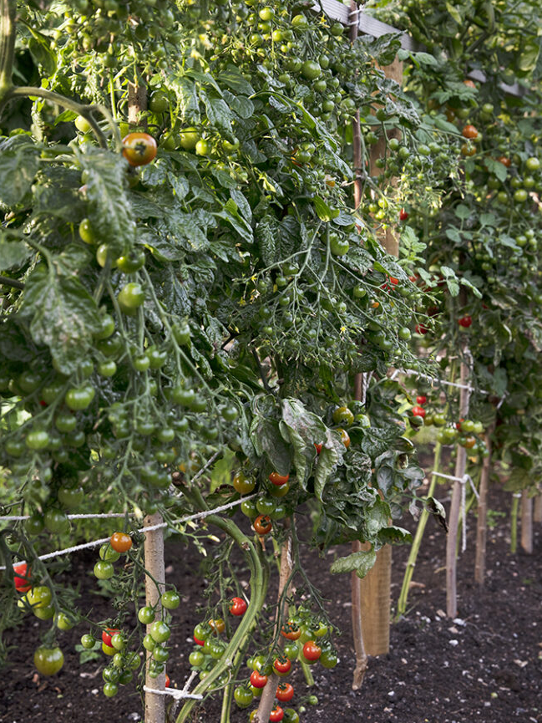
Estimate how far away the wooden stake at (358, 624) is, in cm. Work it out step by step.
Edge pixels: (360, 542), (358, 689)
Real size ≈ 39.2 cm
Size in pixels = √((360 − 358)² + (689 − 542)²) = 147 px
Focal length ≈ 700 px
Depth = focal length × real size ÷ size in pixels = 700 × 39.2 ÷ 147 = 186.7 cm
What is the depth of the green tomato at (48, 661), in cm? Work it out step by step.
Edge pixels: (33, 661), (64, 661)
Real size ≈ 4.6 cm
Size in pixels = 64 − 33 = 31 px
Depth = focal length × real size ÷ size in pixels = 700 × 4.6 ÷ 31 = 103.9 cm
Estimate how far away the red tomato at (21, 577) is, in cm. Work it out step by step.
Edge pixels: (20, 561), (23, 593)
Real size ≈ 5.5 cm
Size in pixels = √((23 − 20)² + (593 − 561)²) = 32 px
Depth = focal length × real size ÷ size in pixels = 700 × 5.5 ÷ 32 = 120.3 cm
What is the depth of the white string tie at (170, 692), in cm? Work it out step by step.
Edge pixels: (143, 688), (202, 699)
Real size ≈ 10.9 cm
Size in pixels = √((202 − 143)² + (699 − 688)²) = 60 px
Depth = focal length × real size ÷ size in pixels = 700 × 10.9 ÷ 60 = 127.2 cm
